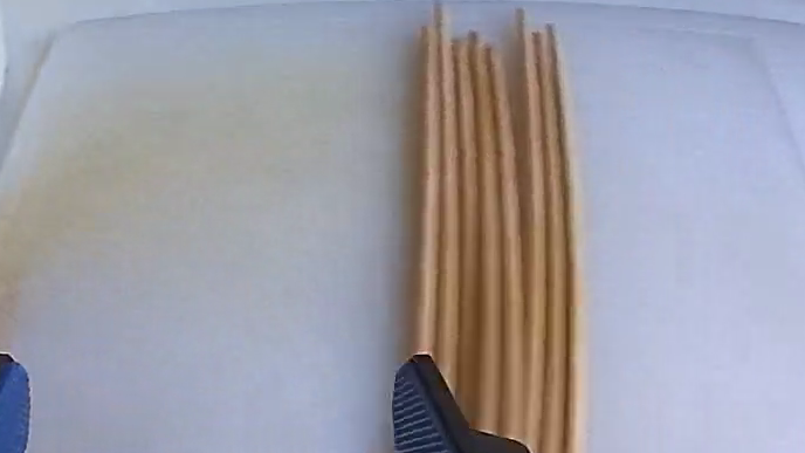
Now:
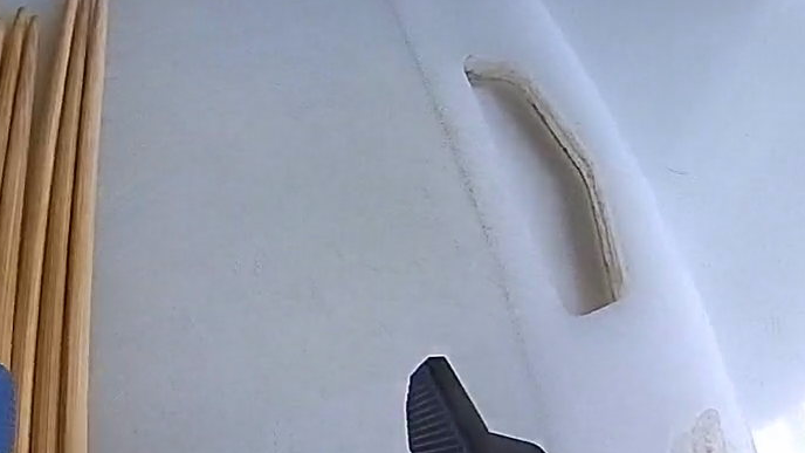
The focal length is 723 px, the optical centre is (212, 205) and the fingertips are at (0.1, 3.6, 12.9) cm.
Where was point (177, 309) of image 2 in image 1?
[648, 355]
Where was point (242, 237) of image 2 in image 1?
[693, 298]
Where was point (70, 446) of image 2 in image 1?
out of view
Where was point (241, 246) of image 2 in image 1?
[692, 306]
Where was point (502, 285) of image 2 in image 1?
out of view
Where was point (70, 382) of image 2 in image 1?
[574, 409]
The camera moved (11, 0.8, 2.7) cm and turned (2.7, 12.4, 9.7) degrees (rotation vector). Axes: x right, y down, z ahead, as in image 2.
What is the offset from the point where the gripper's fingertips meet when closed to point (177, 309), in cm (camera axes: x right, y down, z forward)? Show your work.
Match in image 1: (648, 355)
Lens distortion: too large to triangulate
Depth ≈ 19.4 cm
Right of the camera = (x - centre x) · depth / focal length = (177 - 212) · 19.4 / 723 = -0.9 cm
Down from the camera = (y - centre y) · depth / focal length = (309 - 205) · 19.4 / 723 = 2.8 cm
From the fingertips = (right, down, depth) - fingertips = (-0.9, 2.8, 19.4) - (0.1, 3.6, 12.9) = (-1.0, -0.8, 6.5) cm
Between the fingers? no
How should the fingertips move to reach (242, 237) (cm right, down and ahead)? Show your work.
Match in image 1: (693, 298)
Lens distortion: too large to triangulate
Depth ≈ 20.5 cm
Right of the camera = (x - centre x) · depth / focal length = (242 - 212) · 20.5 / 723 = 0.9 cm
Down from the camera = (y - centre y) · depth / focal length = (237 - 205) · 20.5 / 723 = 0.9 cm
From the fingertips = (right, down, depth) - fingertips = (0.9, 0.9, 20.5) - (0.1, 3.6, 12.9) = (0.8, -2.7, 7.6) cm
Between the fingers? no
